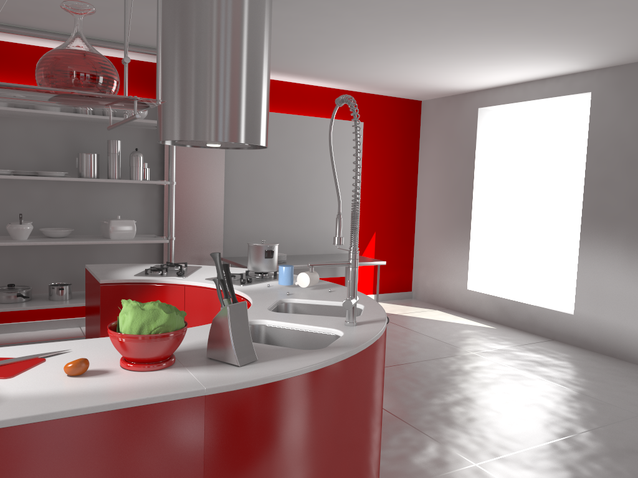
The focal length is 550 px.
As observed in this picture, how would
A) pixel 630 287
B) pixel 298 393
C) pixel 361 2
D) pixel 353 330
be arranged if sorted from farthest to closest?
pixel 630 287 → pixel 361 2 → pixel 353 330 → pixel 298 393

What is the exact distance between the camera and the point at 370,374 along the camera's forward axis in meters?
2.03

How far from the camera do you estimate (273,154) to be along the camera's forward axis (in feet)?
19.3

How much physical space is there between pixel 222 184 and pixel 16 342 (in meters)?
2.32

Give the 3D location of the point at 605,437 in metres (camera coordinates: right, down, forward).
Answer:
(1.71, 1.19, 3.30)

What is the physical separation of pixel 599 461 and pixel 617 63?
348 cm

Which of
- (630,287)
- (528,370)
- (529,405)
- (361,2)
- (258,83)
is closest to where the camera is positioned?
(258,83)

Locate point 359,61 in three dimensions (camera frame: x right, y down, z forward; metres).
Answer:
(0.38, -1.64, 5.12)

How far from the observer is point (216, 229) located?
5560mm

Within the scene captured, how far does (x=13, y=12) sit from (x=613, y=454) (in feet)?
15.9

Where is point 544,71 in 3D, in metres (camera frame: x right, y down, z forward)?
(2.14, -1.59, 5.25)

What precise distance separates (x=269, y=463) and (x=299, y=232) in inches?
180

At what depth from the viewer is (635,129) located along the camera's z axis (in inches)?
187

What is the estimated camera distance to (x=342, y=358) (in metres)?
1.82

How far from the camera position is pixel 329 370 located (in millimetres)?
1761

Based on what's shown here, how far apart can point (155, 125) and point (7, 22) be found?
131 cm

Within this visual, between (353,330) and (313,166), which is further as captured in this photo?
(313,166)

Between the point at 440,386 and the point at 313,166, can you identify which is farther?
the point at 313,166

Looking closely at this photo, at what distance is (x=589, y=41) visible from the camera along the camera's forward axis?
13.7 feet

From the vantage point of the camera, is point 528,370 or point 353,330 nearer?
point 353,330

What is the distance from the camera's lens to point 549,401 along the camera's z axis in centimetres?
385

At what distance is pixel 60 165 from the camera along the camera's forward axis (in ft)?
15.9

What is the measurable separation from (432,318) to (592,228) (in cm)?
196
